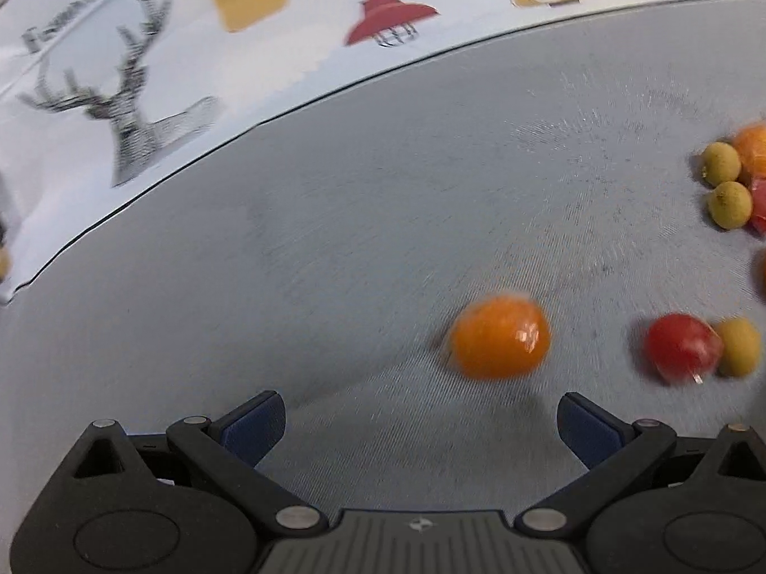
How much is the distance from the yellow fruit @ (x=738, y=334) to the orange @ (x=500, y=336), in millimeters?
112 millimeters
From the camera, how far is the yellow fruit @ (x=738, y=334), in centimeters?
14.8 centimeters
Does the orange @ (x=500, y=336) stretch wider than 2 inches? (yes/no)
no
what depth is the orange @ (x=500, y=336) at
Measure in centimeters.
16.0 centimeters
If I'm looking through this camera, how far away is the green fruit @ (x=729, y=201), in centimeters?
17.5 centimeters
